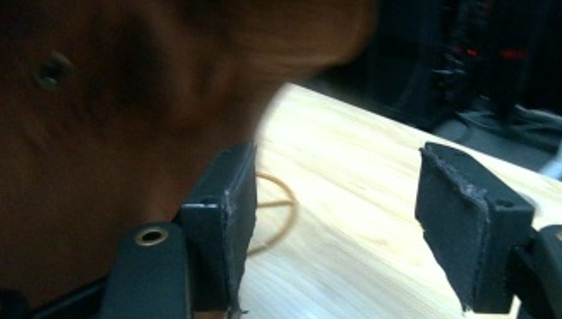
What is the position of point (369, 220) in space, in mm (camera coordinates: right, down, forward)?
(101, 69, 420)

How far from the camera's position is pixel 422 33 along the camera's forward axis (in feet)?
4.943

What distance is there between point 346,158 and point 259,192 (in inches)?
5.67

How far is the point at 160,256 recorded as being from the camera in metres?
0.064

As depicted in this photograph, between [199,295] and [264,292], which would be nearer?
[199,295]

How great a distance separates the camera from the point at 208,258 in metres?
0.075

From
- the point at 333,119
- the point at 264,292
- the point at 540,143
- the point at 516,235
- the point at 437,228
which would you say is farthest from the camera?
the point at 540,143

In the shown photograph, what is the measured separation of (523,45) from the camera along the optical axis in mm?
1475

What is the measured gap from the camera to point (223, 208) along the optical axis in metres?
0.072

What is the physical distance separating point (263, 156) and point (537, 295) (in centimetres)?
49.9

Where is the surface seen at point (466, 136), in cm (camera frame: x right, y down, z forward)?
(92.3, -11.4, 179.3)

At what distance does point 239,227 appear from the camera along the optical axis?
0.271 ft

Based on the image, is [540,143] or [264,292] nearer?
[264,292]

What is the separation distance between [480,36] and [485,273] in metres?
2.081

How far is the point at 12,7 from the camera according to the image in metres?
0.115

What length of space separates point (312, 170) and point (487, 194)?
444mm

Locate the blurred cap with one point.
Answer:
(108, 79)

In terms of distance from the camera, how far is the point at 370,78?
1.734m
